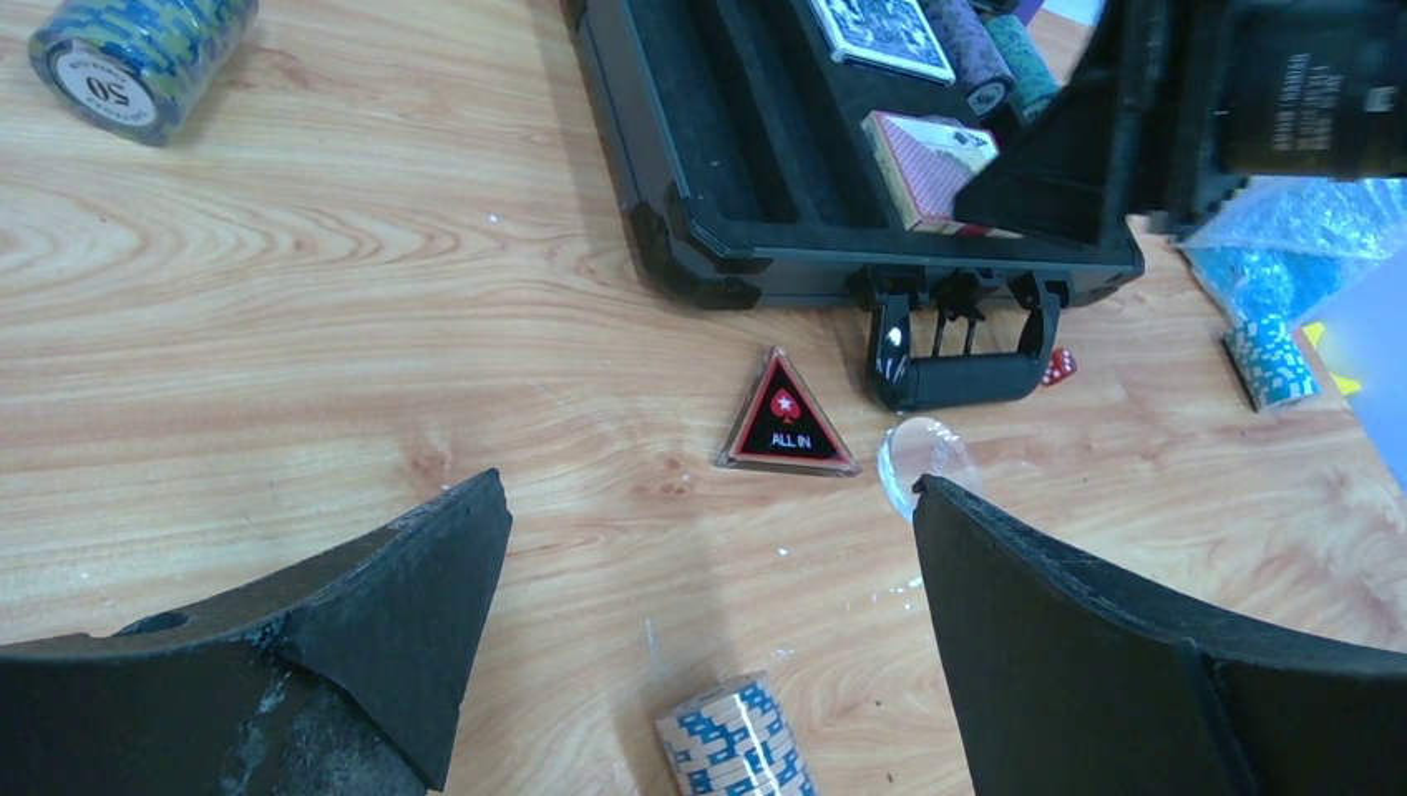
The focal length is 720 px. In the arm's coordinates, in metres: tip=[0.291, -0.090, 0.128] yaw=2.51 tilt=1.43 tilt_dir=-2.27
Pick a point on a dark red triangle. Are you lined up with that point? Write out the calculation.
Dark red triangle: pixel (783, 440)
Going straight down, the gripper lands at: (559, 614)
Offset right in the image ≈ 0.088 m
Offset up in the image ≈ 0.083 m
Image right, in the arm's axes = (cos(yaw), sin(yaw)) = (cos(2.51), sin(2.51)) = (-0.807, 0.590)
Image up, in the arm's axes = (-sin(yaw), cos(yaw)) = (-0.590, -0.807)
Move = offset right · image right + offset up · image up = 0.088 · (-0.807, 0.590) + 0.083 · (-0.590, -0.807) = (-0.120, -0.015) m
Target = tip + move = (0.291, -0.090) + (-0.120, -0.015) = (0.171, -0.105) m
Length of the move = √((-0.120)² + (-0.015)²) = 0.121 m
Lined up (within 0.02 m)? 0.121 ≥ 0.02, so no
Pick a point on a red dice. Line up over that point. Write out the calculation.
Red dice: pixel (1062, 365)
Going straight down, the gripper lands at: (559, 614)
Offset right in the image ≈ 0.278 m
Offset up in the image ≈ 0.171 m
Image right, in the arm's axes = (cos(yaw), sin(yaw)) = (cos(2.51), sin(2.51)) = (-0.807, 0.590)
Image up, in the arm's axes = (-sin(yaw), cos(yaw)) = (-0.590, -0.807)
Move = offset right · image right + offset up · image up = 0.278 · (-0.807, 0.590) + 0.171 · (-0.590, -0.807) = (-0.325, 0.026) m
Target = tip + move = (0.291, -0.090) + (-0.325, 0.026) = (-0.034, -0.064) m
Length of the move = √((-0.325)² + 0.026²) = 0.326 m
Lined up before the move (within 0.02 m)? 0.326 ≥ 0.02, so no
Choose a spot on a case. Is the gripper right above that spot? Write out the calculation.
Case: pixel (730, 108)
Going straight down, the gripper lands at: (559, 614)
Offset right in the image ≈ 0.047 m
Offset up in the image ≈ 0.240 m
Image right, in the arm's axes = (cos(yaw), sin(yaw)) = (cos(2.51), sin(2.51)) = (-0.807, 0.590)
Image up, in the arm's axes = (-sin(yaw), cos(yaw)) = (-0.590, -0.807)
Move = offset right · image right + offset up · image up = 0.047 · (-0.807, 0.590) + 0.240 · (-0.590, -0.807) = (-0.180, -0.166) m
Target = tip + move = (0.291, -0.090) + (-0.180, -0.166) = (0.111, -0.256) m
Length of the move = √((-0.180)² + (-0.166)²) = 0.245 m
Lined up (within 0.02 m)? 0.245 ≥ 0.02, so no
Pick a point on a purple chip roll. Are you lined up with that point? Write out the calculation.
Purple chip roll: pixel (979, 65)
Going straight down, the gripper lands at: (559, 614)
Offset right in the image ≈ 0.198 m
Offset up in the image ≈ 0.328 m
Image right, in the arm's axes = (cos(yaw), sin(yaw)) = (cos(2.51), sin(2.51)) = (-0.807, 0.590)
Image up, in the arm's axes = (-sin(yaw), cos(yaw)) = (-0.590, -0.807)
Move = offset right · image right + offset up · image up = 0.198 · (-0.807, 0.590) + 0.328 · (-0.590, -0.807) = (-0.353, -0.148) m
Target = tip + move = (0.291, -0.090) + (-0.353, -0.148) = (-0.062, -0.238) m
Length of the move = √((-0.353)² + (-0.148)²) = 0.383 m
Lined up (within 0.02 m)? 0.383 ≥ 0.02, so no
